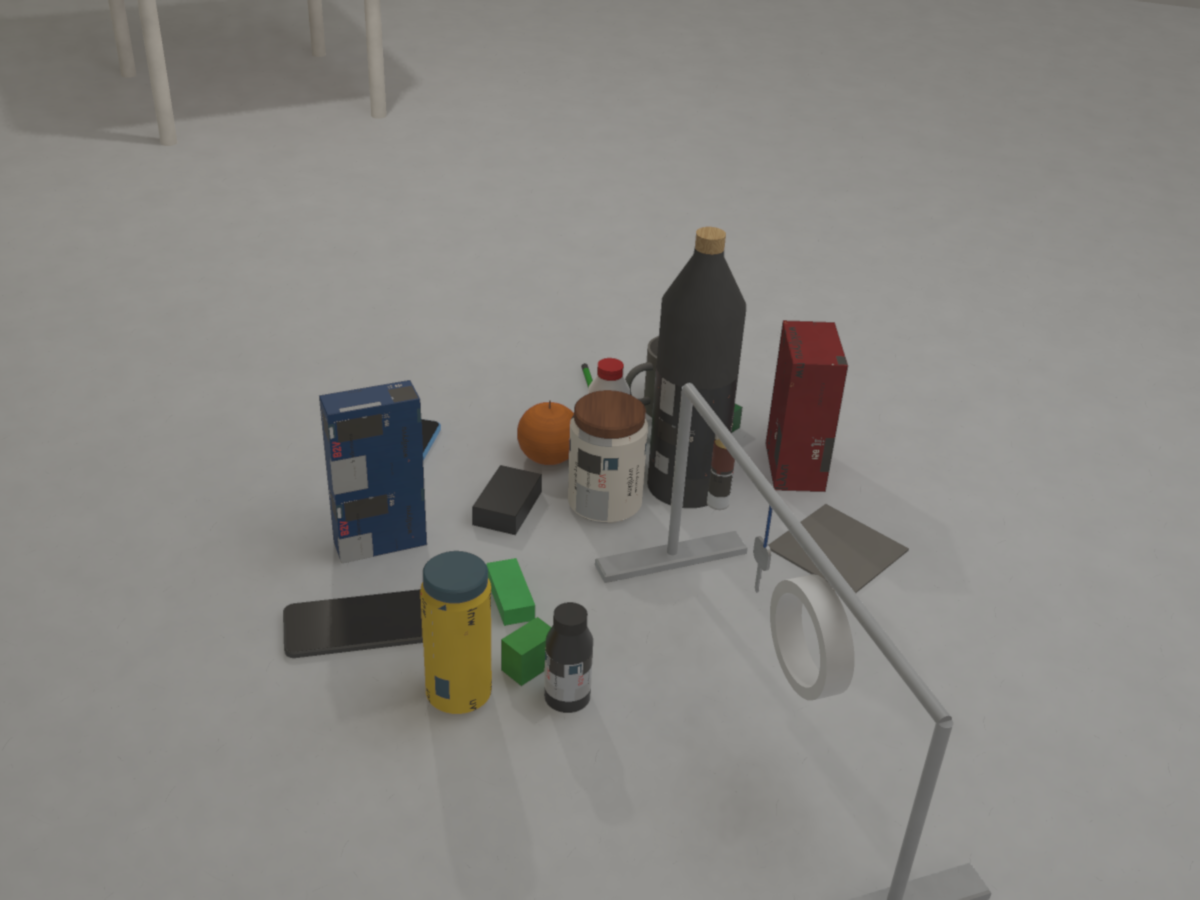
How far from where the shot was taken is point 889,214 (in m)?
2.071

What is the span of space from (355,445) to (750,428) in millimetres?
523

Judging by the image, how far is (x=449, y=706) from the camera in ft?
3.664

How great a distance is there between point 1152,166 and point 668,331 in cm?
143.2

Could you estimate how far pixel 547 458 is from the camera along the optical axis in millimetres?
1419

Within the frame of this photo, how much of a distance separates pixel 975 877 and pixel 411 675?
1.697ft

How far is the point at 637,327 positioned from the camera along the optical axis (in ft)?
5.656

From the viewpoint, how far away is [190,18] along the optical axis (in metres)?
2.782

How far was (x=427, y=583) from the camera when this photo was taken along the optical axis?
1.052m

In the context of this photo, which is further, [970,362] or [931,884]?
[970,362]

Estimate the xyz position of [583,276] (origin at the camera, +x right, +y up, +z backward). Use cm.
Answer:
(-2.4, 25.3, -184.2)

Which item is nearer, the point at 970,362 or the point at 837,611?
the point at 837,611

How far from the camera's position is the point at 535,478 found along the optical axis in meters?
1.383

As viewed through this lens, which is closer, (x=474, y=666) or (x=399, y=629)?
(x=474, y=666)

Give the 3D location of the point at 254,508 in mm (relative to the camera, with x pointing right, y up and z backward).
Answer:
(-373, -63, -1361)

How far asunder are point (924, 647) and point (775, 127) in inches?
55.25

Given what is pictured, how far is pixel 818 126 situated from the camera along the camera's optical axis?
2.393 metres
